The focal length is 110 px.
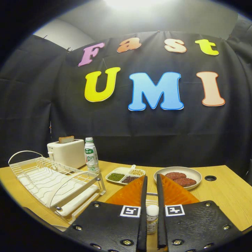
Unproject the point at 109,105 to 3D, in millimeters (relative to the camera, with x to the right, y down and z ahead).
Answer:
(-112, -159, 762)

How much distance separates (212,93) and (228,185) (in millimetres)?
624

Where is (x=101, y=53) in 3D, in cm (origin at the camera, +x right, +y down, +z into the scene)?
(-27.2, -74.9, 83.1)

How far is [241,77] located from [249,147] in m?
0.58

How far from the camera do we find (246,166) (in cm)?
38.8

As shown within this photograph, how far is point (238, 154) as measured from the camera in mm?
451

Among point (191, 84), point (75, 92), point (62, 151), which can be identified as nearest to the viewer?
point (62, 151)

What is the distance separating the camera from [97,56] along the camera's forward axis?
2.771 ft

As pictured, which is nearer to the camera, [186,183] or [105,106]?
[186,183]

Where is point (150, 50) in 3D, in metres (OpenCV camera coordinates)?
(0.136, -0.677, 0.696)

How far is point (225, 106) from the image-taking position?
514mm

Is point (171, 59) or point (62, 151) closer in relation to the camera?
point (62, 151)

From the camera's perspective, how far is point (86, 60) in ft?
2.89

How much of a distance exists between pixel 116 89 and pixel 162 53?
47.6 cm

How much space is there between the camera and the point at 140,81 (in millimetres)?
703

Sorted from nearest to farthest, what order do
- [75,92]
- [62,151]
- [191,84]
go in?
1. [62,151]
2. [191,84]
3. [75,92]

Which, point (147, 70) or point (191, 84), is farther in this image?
point (147, 70)

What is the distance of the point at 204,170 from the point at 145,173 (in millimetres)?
285

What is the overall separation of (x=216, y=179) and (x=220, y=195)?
0.13m

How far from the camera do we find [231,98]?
491mm

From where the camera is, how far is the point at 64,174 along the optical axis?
43.8 cm

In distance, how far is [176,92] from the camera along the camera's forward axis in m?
0.63

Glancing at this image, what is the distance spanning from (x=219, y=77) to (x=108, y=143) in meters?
0.94
